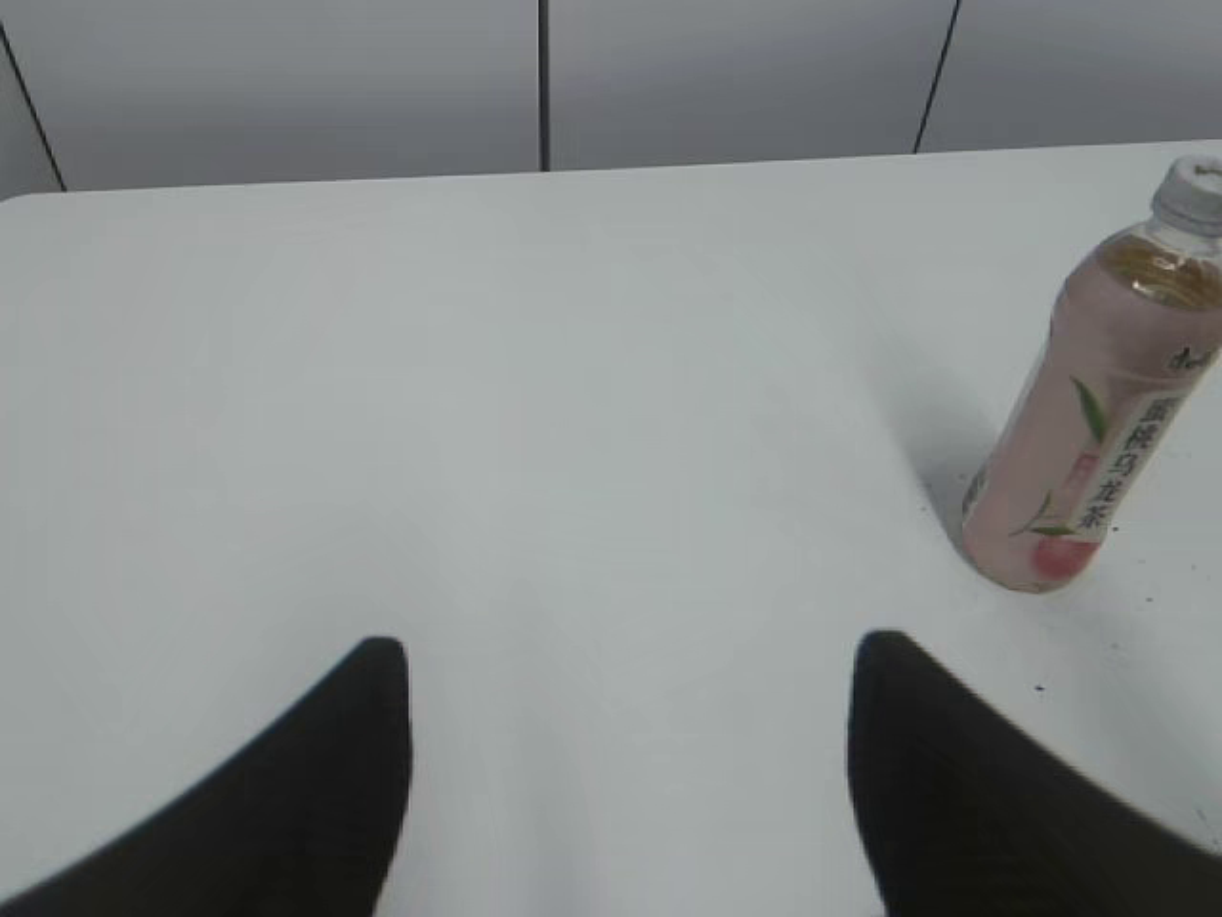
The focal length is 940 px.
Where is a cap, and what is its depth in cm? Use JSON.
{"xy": [1192, 193], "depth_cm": 34.1}
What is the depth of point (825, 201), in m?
0.719
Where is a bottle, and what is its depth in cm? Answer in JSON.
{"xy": [1091, 446], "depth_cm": 39.8}
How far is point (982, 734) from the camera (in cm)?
9.1
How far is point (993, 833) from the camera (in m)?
0.080
